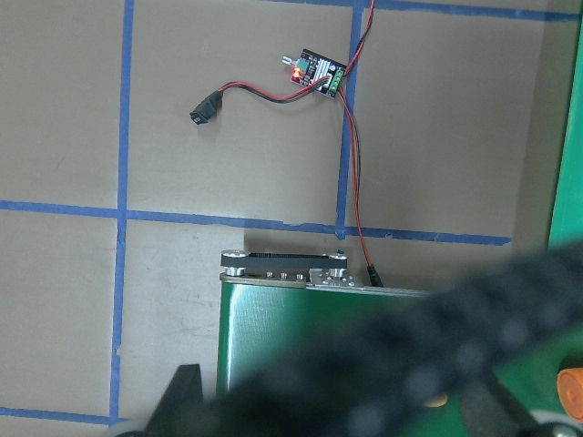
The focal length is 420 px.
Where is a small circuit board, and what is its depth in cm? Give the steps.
Pixel: (312, 66)
Edge pixels: (294, 63), (340, 82)
Size in pixels = √((340 − 294)² + (82 − 63)²) = 50 px
Actual size ≈ 5.2 cm
Depth = focal length × actual size / size in pixels = 420 × 5.2 / 50 = 43.7 cm
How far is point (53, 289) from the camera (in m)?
0.469
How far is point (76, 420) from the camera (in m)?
0.482
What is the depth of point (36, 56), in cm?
44.7
